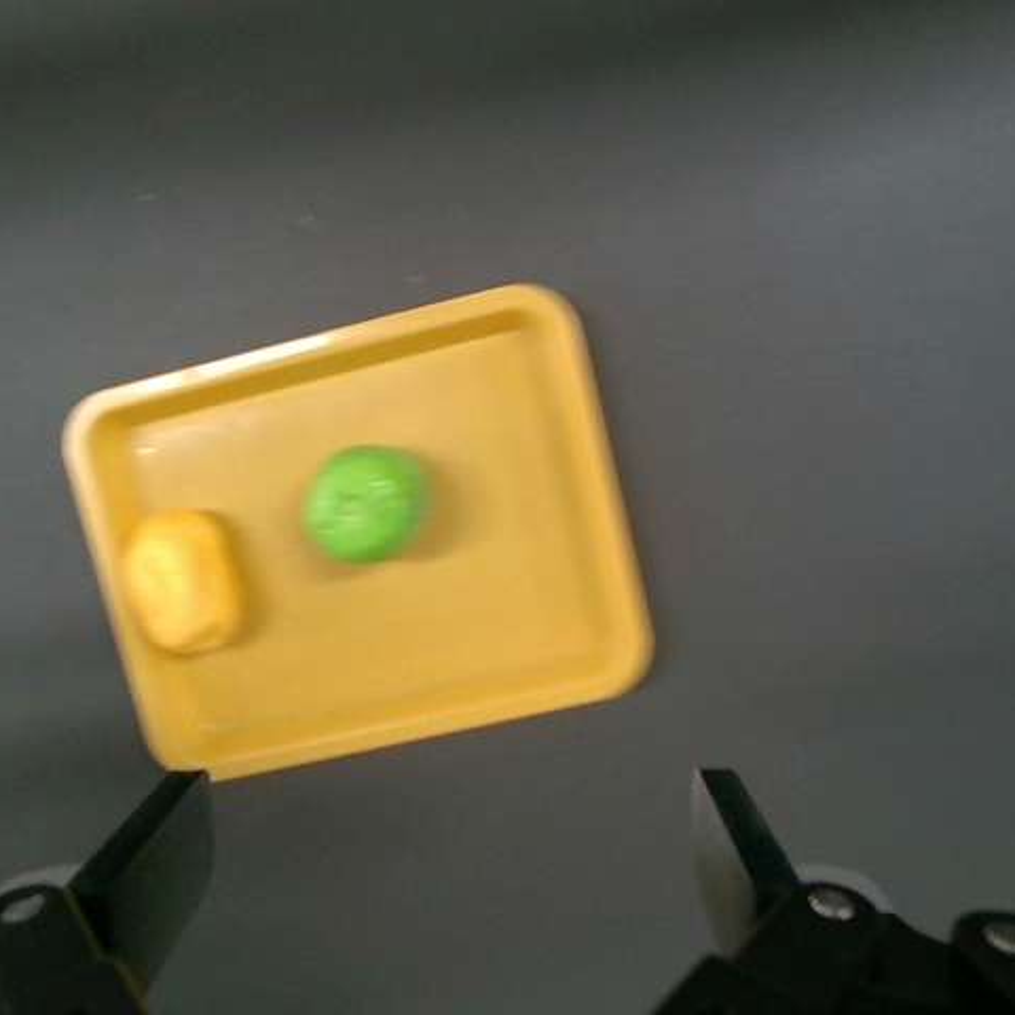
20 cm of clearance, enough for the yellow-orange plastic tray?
Nope.
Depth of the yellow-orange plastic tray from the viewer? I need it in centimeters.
About 53.8 cm.
